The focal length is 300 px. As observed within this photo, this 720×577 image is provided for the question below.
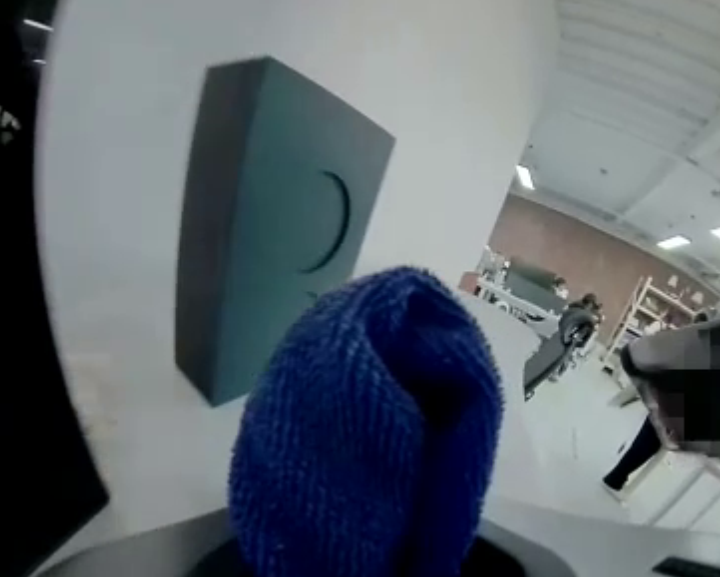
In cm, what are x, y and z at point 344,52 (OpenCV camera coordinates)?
(-3.1, -46.8, 53.2)

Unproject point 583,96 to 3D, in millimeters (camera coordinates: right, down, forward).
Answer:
(1829, -1665, 2014)

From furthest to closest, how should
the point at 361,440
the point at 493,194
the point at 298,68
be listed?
the point at 493,194
the point at 298,68
the point at 361,440

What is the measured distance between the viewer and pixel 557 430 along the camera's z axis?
2.199 meters

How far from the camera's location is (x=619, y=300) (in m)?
4.021

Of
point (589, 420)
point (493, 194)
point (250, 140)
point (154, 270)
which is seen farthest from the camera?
point (589, 420)

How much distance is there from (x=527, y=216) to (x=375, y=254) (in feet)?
16.540

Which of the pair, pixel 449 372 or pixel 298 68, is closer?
pixel 449 372

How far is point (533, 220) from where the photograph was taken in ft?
15.902

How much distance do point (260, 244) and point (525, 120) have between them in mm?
1997

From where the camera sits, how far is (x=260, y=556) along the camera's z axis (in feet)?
0.165

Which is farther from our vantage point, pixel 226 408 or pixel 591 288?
pixel 591 288

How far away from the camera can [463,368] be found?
0.206 ft

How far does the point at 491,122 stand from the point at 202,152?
1.391 m

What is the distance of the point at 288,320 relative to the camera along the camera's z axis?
0.811 ft

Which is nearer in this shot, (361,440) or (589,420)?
(361,440)

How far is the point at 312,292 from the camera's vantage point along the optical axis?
258 mm

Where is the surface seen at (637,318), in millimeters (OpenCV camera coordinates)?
(4379, 326, 3761)

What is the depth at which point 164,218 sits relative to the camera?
0.406 metres

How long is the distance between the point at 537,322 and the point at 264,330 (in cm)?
370.7

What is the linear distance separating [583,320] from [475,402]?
137.7 centimetres

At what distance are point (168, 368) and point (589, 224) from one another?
586.5 centimetres

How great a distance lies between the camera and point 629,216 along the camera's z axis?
11.999 feet
